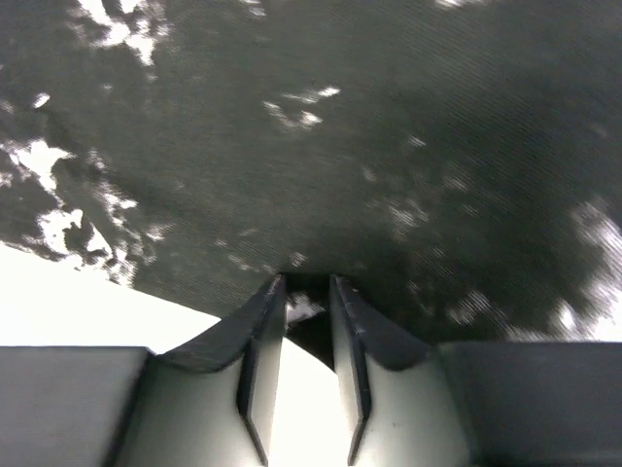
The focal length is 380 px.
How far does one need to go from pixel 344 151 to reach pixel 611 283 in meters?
0.094

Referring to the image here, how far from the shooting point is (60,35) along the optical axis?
141 millimetres

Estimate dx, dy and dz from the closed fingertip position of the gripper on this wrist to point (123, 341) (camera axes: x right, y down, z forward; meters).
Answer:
(-0.089, 0.032, 0.034)

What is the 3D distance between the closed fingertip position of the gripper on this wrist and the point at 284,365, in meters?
0.045

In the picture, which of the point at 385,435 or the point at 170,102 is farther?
the point at 170,102

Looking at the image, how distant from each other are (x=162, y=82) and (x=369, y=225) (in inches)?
3.52

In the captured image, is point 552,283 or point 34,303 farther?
point 34,303

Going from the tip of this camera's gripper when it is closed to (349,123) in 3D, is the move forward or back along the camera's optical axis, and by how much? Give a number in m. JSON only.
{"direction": "back", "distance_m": 0.024}

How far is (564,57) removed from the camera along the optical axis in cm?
10.7

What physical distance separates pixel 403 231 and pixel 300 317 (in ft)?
0.171

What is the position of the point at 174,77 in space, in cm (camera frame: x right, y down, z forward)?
(-4.7, -5.5, 13.4)

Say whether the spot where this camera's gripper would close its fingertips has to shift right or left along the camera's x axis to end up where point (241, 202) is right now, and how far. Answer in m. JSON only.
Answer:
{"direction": "left", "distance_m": 0.024}

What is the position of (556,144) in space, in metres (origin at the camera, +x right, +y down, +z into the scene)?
(0.075, -0.026, 0.113)

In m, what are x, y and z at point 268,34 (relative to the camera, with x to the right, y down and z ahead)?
(-0.013, -0.064, 0.123)

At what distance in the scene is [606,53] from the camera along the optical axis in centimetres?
10.5

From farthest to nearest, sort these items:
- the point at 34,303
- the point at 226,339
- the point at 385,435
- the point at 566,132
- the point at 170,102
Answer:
the point at 34,303, the point at 170,102, the point at 566,132, the point at 226,339, the point at 385,435

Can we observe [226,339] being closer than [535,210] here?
Yes

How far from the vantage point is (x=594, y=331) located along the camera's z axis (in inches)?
4.84

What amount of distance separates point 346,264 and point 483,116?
0.214 feet

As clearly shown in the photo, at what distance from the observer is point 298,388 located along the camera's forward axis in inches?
6.78

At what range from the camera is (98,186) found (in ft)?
0.506

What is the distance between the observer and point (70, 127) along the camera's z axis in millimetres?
150

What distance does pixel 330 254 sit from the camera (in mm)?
138

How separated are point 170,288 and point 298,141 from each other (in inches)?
3.22

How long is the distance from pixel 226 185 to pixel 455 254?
84mm

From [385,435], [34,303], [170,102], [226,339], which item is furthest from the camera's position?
[34,303]

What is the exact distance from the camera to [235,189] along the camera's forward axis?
140mm
